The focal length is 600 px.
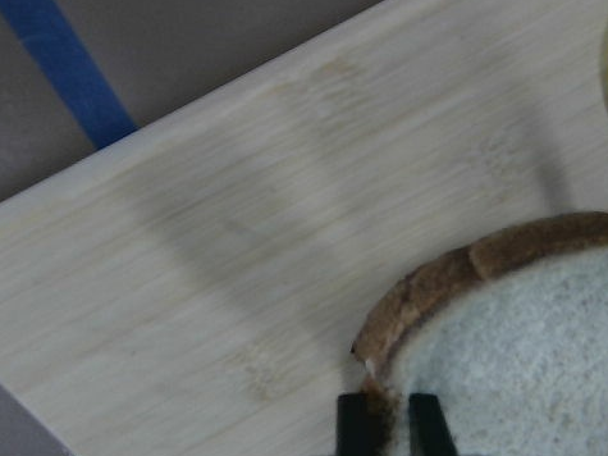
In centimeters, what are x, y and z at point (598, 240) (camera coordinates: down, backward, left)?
(0.3, -14.3, -7.2)

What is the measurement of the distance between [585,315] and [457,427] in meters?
0.043

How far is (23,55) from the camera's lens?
0.122m

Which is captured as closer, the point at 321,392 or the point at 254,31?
the point at 254,31

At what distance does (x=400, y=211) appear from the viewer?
14.0cm

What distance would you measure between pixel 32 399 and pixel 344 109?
0.312 ft

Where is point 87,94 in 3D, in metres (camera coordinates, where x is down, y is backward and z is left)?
(-0.028, -0.127, 0.045)

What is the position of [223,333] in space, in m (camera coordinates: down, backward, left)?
(0.025, -0.143, 0.019)

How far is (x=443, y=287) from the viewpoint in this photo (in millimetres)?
140

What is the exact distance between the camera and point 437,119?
0.133 metres

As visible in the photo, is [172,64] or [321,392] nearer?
[172,64]

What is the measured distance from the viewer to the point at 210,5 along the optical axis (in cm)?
12.5

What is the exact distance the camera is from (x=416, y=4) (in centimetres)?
12.2

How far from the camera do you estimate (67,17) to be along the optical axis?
12.0 centimetres

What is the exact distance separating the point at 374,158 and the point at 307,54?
27mm

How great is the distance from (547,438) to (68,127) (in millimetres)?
142

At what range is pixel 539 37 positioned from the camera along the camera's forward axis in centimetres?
13.0

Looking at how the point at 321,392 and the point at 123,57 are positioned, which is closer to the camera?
the point at 123,57

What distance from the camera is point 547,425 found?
157 mm

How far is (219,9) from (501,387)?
0.369ft

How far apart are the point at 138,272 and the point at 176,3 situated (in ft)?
0.187
